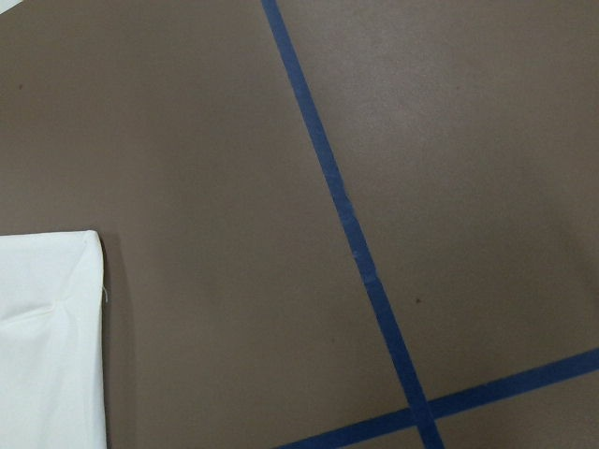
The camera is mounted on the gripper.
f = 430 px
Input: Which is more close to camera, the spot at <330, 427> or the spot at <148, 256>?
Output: spot at <330, 427>
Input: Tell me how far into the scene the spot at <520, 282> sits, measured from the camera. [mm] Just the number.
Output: 238
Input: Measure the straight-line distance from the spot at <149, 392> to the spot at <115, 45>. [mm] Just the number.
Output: 261
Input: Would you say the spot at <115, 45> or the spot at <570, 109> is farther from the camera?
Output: spot at <115, 45>
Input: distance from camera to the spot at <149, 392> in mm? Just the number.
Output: 282
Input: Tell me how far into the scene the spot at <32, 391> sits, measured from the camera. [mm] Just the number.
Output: 298
